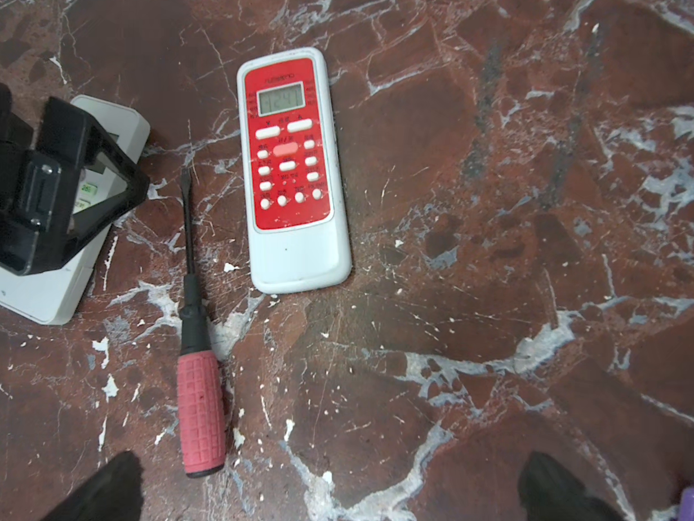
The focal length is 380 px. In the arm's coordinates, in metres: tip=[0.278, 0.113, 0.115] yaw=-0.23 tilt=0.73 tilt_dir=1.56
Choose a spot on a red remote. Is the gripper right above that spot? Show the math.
Red remote: at (294, 169)
Where the gripper would land: (362, 408)
Error right in the image ≈ -0.033 m
Error up in the image ≈ 0.118 m
Image right, in the arm's axes = (cos(yaw), sin(yaw)) = (cos(-0.23), sin(-0.23)) = (0.974, -0.228)
Image up, in the arm's axes = (-sin(yaw), cos(yaw)) = (0.228, 0.974)
Move = error right × image right + error up × image up = -0.033 × (0.974, -0.228) + 0.118 × (0.228, 0.974) = (-0.005, 0.122) m
Goal = tip + move = (0.278, 0.113) + (-0.005, 0.122) = (0.273, 0.235) m
Distance to move = √((-0.005)² + 0.122²) = 0.122 m
Lined up (within 0.02 m)? 0.122 ≥ 0.02, so no
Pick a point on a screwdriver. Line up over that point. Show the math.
Screwdriver: at (198, 357)
Where the gripper would land: (362, 408)
Error right in the image ≈ -0.083 m
Error up in the image ≈ 0.024 m
Image right, in the arm's axes = (cos(yaw), sin(yaw)) = (cos(-0.23), sin(-0.23)) = (0.974, -0.228)
Image up, in the arm's axes = (-sin(yaw), cos(yaw)) = (0.228, 0.974)
Move = error right × image right + error up × image up = -0.083 × (0.974, -0.228) + 0.024 × (0.228, 0.974) = (-0.075, 0.042) m
Goal = tip + move = (0.278, 0.113) + (-0.075, 0.042) = (0.203, 0.155) m
Distance to move = √((-0.075)² + 0.042²) = 0.086 m
Lined up before moving (within 0.02 m)? 0.086 ≥ 0.02, so no
